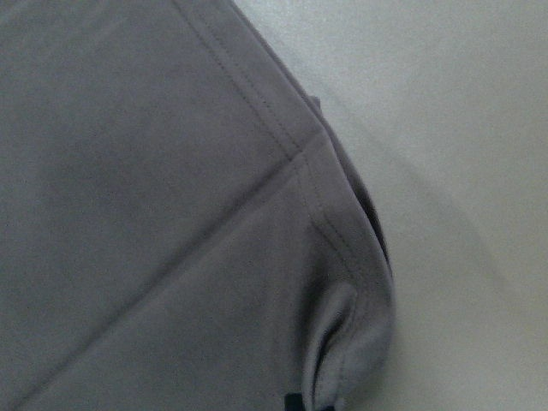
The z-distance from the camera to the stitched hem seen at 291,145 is 18.1 cm.
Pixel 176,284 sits 18.0 cm from the camera.
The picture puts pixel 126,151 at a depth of 18.9 cm.
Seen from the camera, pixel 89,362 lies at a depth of 18.2 cm.
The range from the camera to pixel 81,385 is 18.2 cm.
